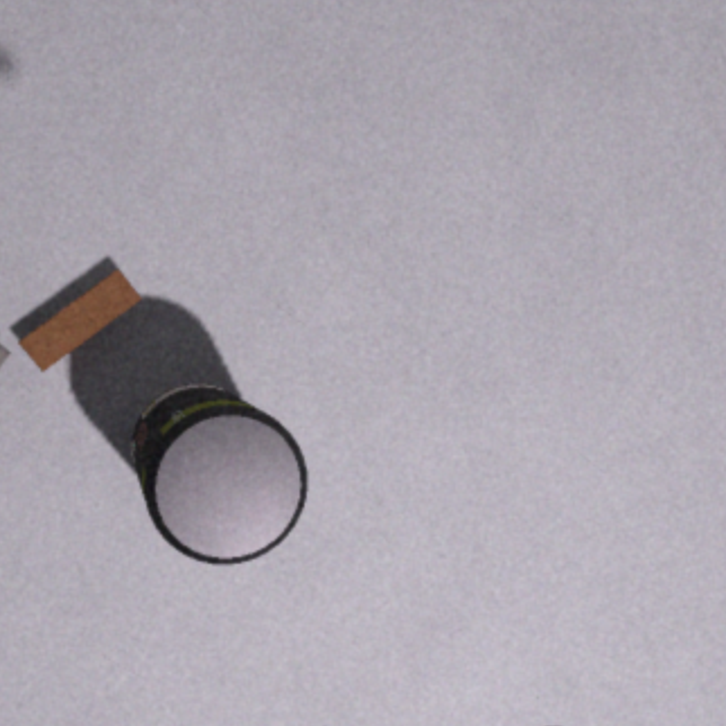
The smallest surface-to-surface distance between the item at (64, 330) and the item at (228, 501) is 4 cm.
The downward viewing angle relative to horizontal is 73 degrees.
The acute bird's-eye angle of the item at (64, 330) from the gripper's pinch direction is 37 degrees.
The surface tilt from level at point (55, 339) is 0 degrees.
